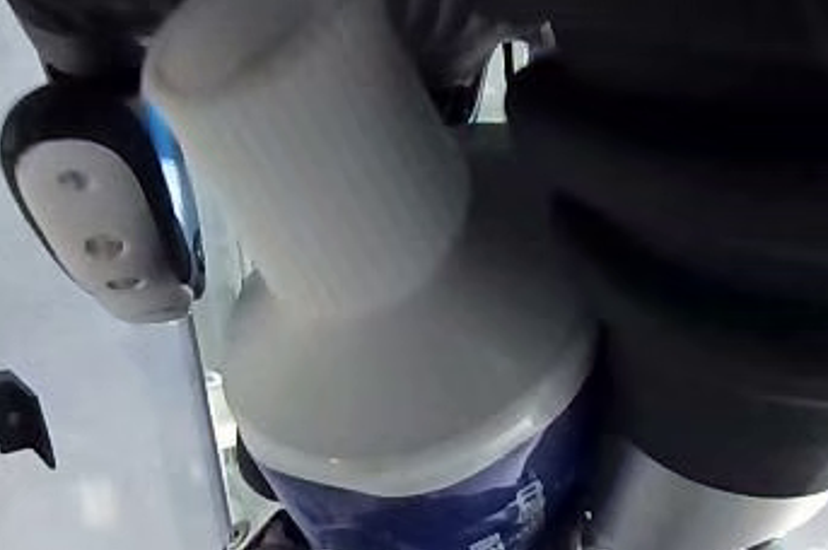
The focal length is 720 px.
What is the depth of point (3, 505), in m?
0.484
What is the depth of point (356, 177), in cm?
7.2
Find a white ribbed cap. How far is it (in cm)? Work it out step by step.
Location: (283, 80)
Edges: (216, 192), (415, 72)
Span in the image = √((415 - 216)² + (192 - 72)²) = 232 px
Real span ≈ 2.3 cm
Depth = focal length × real span / span in the image = 720 × 2.3 / 232 = 7.1 cm
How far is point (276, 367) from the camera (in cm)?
8.4
